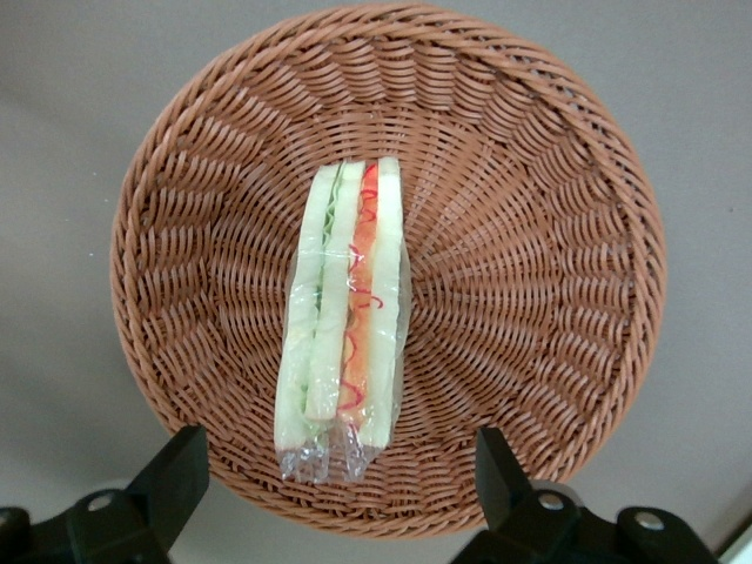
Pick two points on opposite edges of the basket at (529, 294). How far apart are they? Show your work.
Actual span ≈ 29.0 cm
Edge pixels: (144, 395), (628, 144)
Span in pixels = √((628 − 144)² + (395 − 144)²) = 545 px
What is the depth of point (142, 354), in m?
0.256
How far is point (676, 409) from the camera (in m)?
0.304
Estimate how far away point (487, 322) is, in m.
0.278
